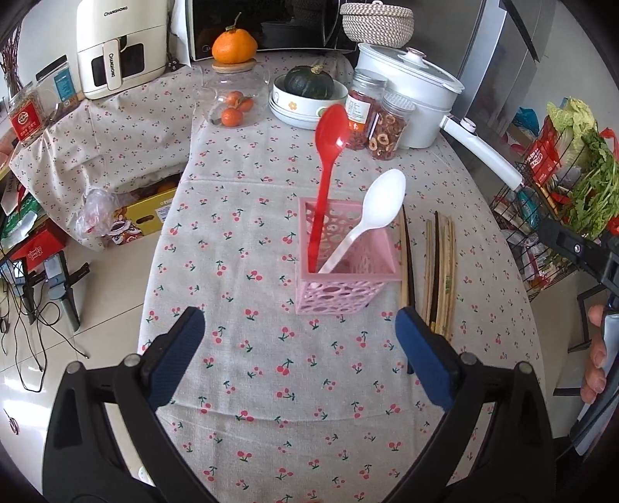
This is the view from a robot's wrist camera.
So how far away from us is the spot at (x=230, y=192) in this picture? Report lengths in inches. Leave out the unit.
Answer:
12.6
Is the spot at (x=178, y=351) more remote from the camera than the spot at (x=204, y=76)? True or false?
Answer:
false
Checking: how far is the spot at (x=224, y=374) from my camera right now? Report lengths in inches. Leave out the unit.
Answer:
7.8
is the spot at (x=192, y=162) nearer to camera compared to the spot at (x=381, y=330)
True or false?
Answer:
false
